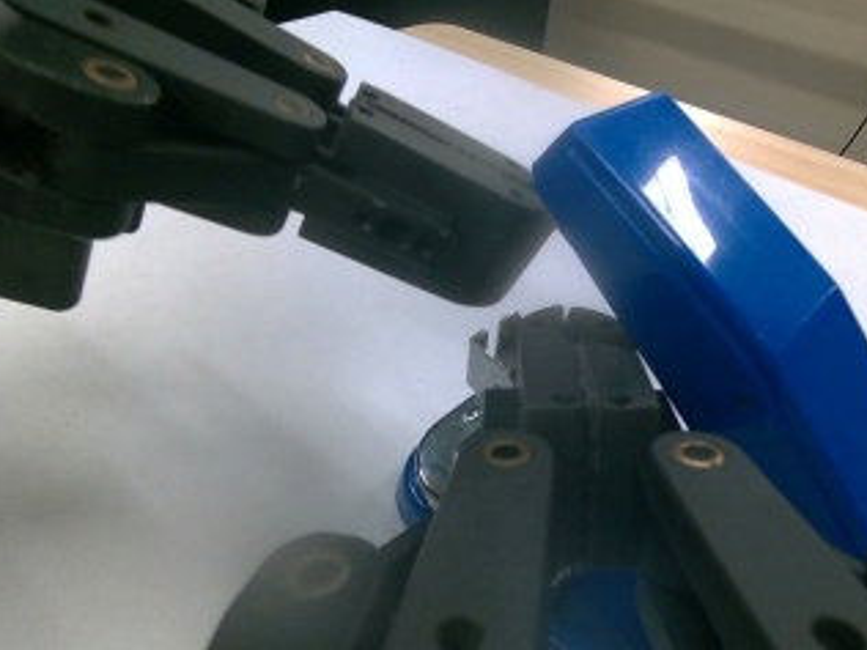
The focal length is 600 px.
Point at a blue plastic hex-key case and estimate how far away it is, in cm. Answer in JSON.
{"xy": [731, 308], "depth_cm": 8.6}
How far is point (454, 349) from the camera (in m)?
0.182
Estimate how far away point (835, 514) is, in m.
0.077
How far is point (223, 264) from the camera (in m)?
0.207
